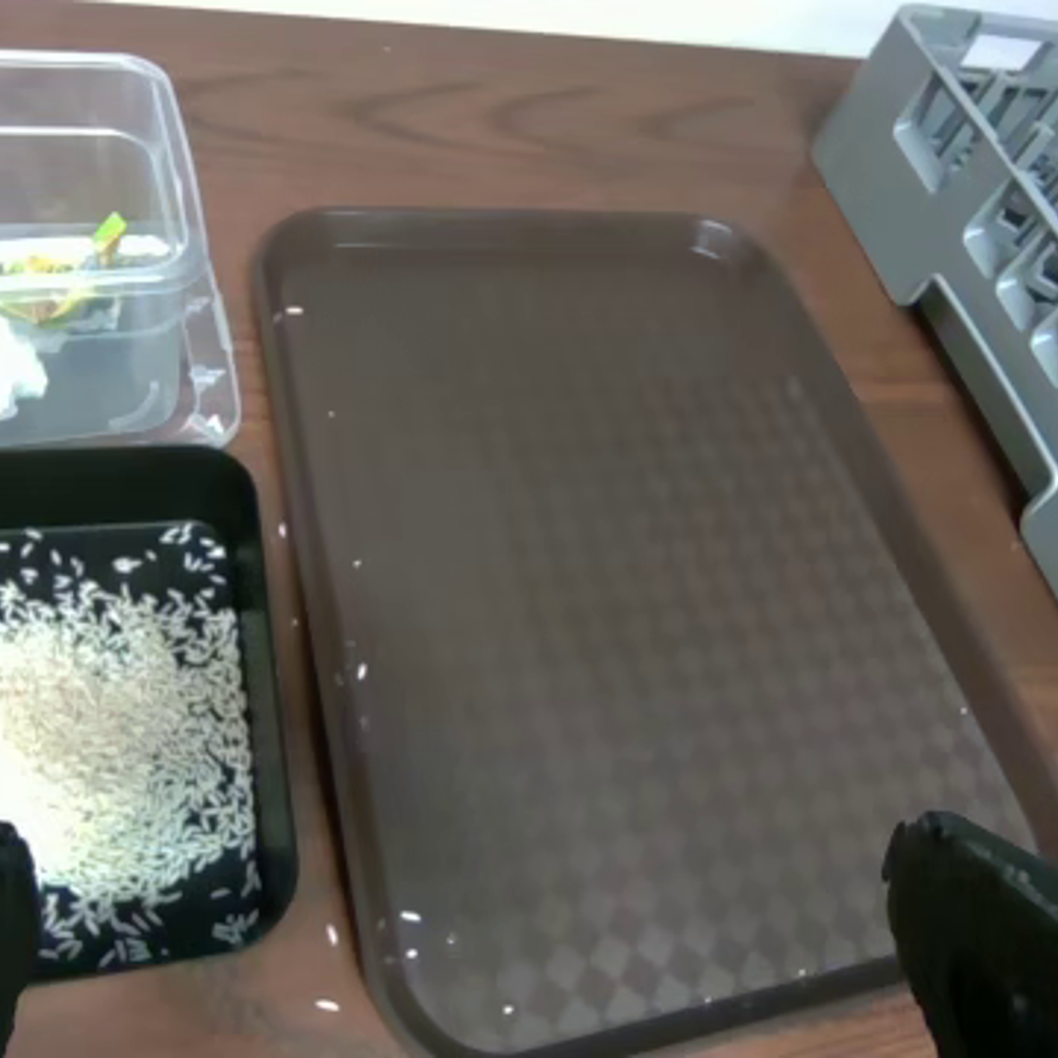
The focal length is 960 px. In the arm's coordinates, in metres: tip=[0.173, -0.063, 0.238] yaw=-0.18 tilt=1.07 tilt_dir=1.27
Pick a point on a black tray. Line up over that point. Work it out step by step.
Black tray: at (662, 686)
Going straight down, the gripper lands: below the image
Gap right in the image ≈ 0.142 m
Gap up in the image ≈ 0.146 m
Image right, in the arm's axes = (cos(yaw), sin(yaw)) = (cos(-0.18), sin(-0.18)) = (0.984, -0.179)
Image up, in the arm's axes = (-sin(yaw), cos(yaw)) = (0.179, 0.984)
Move = gap right * image right + gap up * image up = 0.142 * (0.984, -0.179) + 0.146 * (0.179, 0.984) = (0.166, 0.118) m
New position = tip + move = (0.173, -0.063) + (0.166, 0.118) = (0.339, 0.055) m
Distance to move = sqrt(0.166^2 + 0.118^2) = 0.204 m
Already lined up (within 0.02 m)? 0.204 >= 0.02, so no
